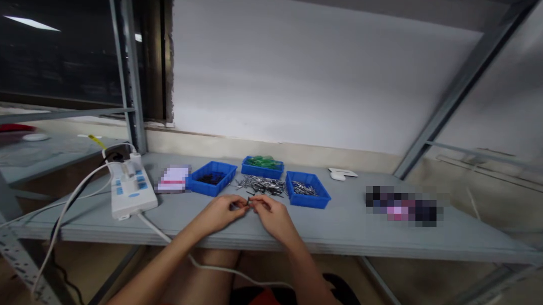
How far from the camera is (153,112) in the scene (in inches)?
21.59

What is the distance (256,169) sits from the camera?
1.796 feet

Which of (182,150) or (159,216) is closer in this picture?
(159,216)

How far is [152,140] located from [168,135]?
7.6 cm

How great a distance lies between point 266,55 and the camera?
20.61 inches

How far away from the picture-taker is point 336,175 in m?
0.656

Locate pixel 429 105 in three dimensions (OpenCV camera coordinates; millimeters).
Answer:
(592, -238, 662)

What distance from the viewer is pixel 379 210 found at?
1.692 ft

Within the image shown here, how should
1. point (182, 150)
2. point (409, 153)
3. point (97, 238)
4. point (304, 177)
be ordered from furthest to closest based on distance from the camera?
point (409, 153) → point (182, 150) → point (304, 177) → point (97, 238)

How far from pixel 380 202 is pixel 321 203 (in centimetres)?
19.3

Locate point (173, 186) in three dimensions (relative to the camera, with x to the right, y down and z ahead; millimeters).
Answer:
(-265, 120, 406)

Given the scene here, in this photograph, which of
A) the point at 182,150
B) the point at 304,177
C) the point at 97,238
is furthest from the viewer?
the point at 182,150

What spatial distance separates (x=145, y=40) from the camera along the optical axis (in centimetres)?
43.0

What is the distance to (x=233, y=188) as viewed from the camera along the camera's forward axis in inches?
18.04

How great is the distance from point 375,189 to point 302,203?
23.4 cm

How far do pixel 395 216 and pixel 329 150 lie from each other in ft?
1.105

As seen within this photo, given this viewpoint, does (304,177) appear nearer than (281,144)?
Yes

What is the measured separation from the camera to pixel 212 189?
39.2 cm

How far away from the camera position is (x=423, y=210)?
48.0 centimetres

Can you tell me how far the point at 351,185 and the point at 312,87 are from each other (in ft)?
1.665

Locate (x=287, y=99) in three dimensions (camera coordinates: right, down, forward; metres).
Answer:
(0.059, -0.268, 0.596)

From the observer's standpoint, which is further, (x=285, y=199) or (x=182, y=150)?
(x=182, y=150)

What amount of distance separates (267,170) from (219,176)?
16.1 cm
